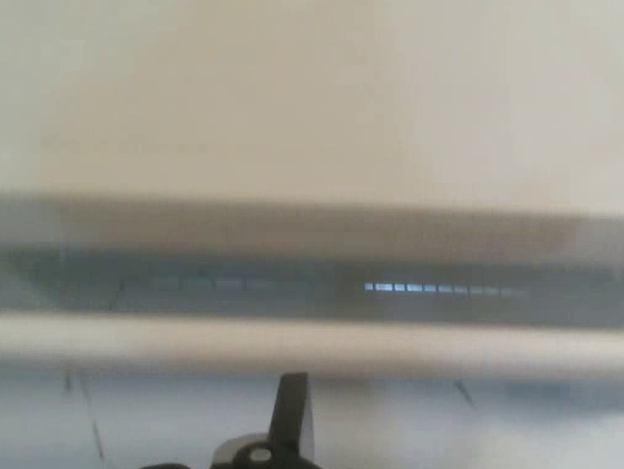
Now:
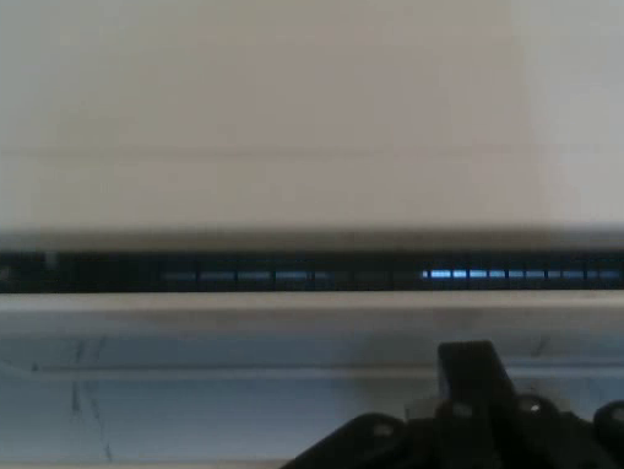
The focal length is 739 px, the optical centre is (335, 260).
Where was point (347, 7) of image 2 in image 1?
[313, 61]
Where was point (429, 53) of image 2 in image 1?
[367, 94]
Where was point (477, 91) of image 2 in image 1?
[397, 120]
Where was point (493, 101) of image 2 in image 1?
[407, 127]
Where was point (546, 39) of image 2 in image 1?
[444, 89]
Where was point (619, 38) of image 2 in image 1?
[492, 91]
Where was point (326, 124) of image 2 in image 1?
[296, 136]
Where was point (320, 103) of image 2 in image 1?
[293, 123]
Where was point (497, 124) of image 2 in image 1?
[409, 142]
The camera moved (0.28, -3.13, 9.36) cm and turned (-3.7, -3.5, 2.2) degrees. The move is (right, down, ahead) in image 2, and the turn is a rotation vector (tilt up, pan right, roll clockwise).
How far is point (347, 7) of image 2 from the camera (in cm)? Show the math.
In image 1: (313, 61)
Lens distortion: small
With the camera's turn undone = (313, 61) rotated by (3.7, 3.5, -2.2) degrees = (349, 9)
Disparity in x = 349 - 347 = 2 px, too small to triangulate
Depth ~ 20.8 cm
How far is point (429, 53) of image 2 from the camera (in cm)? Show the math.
In image 1: (367, 94)
Lens distortion: small
With the camera's turn undone = (367, 94) rotated by (3.7, 3.5, -2.2) degrees = (406, 40)
Disparity in x = 406 - 429 = -23 px
Pixels from centre = 406 - 335 = 71 px
Depth = (focal length * move right - pixels from centre * move ahead) / disparity = (739 * 0.28 - 71 * 9.36) / (-23) = (206.92 - 664.56) / (-23) = -457.64 / (-23) = 19.9 cm
